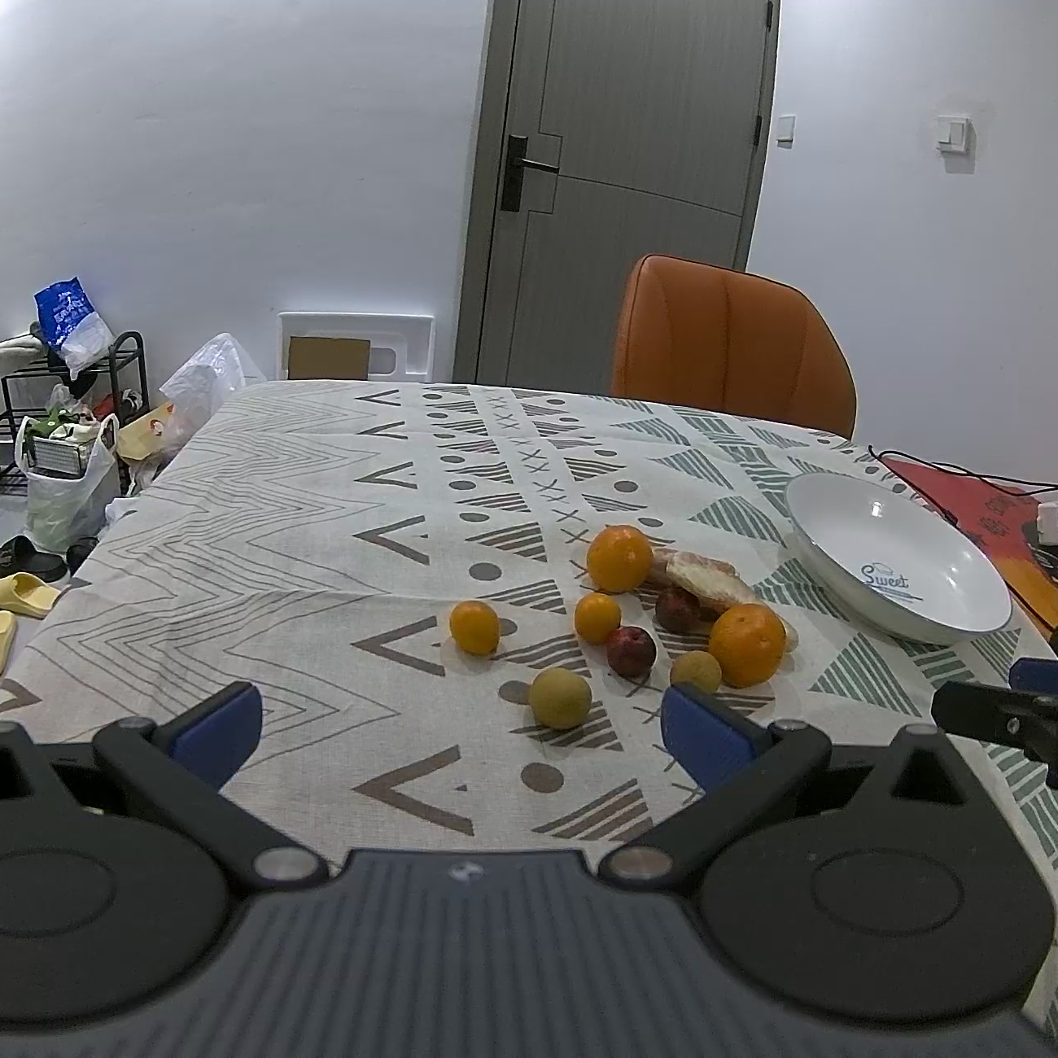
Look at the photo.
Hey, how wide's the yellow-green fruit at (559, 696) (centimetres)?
2.7
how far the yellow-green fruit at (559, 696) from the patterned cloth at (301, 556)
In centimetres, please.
16.9
